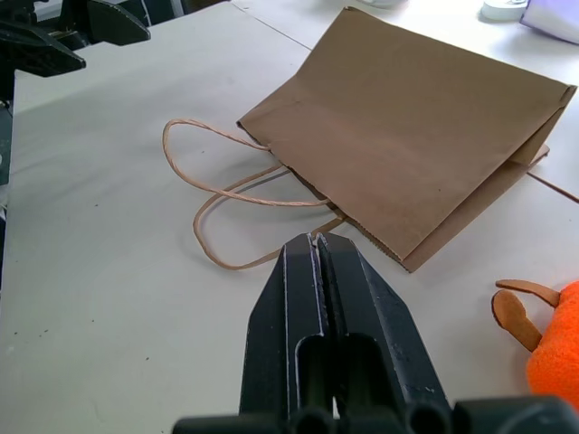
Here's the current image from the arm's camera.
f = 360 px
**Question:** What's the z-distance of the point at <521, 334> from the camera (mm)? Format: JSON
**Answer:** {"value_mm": 184}

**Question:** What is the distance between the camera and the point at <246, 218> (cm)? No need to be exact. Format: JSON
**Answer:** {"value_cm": 27}

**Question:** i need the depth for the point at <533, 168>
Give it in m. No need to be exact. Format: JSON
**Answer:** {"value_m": 0.27}

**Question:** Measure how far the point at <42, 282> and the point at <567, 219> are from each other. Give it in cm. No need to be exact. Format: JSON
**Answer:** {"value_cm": 37}

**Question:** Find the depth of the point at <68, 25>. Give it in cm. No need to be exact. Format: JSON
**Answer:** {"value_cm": 26}

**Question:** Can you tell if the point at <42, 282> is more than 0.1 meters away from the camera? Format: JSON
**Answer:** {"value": true}

